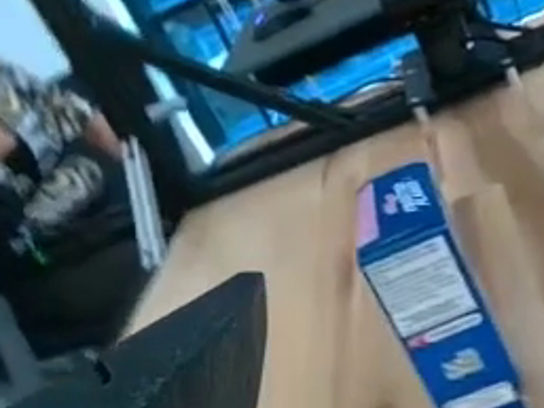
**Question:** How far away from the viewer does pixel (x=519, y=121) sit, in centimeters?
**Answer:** 61.8 centimeters

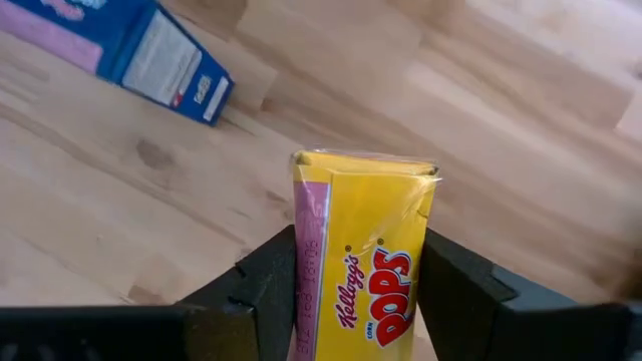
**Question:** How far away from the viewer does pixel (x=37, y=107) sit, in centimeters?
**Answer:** 26.8 centimeters

